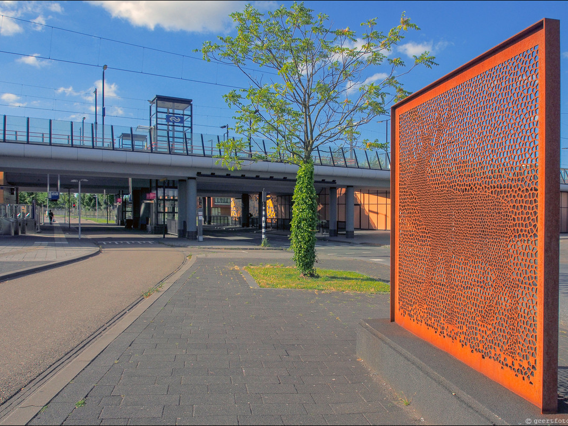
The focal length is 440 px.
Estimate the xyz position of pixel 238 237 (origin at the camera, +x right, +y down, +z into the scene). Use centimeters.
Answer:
(-351, 186, 3402)

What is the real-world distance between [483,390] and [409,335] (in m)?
1.30

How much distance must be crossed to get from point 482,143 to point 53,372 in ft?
13.9

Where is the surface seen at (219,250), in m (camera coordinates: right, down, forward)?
(-3.19, 1.88, 21.83)

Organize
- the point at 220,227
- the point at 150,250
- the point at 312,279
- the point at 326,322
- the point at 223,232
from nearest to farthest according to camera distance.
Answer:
the point at 326,322
the point at 312,279
the point at 150,250
the point at 223,232
the point at 220,227

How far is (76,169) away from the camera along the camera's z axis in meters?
25.1

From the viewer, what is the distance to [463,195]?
3295 mm

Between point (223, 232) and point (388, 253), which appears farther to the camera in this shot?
point (223, 232)

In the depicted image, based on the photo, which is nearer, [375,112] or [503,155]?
[503,155]

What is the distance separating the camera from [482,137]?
10.1ft

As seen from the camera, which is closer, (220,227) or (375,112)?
(375,112)

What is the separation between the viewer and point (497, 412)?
7.79 ft

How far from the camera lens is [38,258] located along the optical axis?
1455cm

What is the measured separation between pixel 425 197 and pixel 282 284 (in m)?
5.93

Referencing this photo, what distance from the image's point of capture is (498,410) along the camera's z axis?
7.88ft

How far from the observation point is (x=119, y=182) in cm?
3861

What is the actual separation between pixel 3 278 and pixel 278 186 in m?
26.7

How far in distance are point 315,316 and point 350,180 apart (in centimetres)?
2741

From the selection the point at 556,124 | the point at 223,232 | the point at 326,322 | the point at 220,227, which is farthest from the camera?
the point at 220,227

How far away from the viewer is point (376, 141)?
11.4 meters

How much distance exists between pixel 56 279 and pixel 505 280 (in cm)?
1025

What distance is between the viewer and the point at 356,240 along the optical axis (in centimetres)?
3122

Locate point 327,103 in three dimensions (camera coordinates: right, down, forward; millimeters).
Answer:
(1153, -2896, 11597)
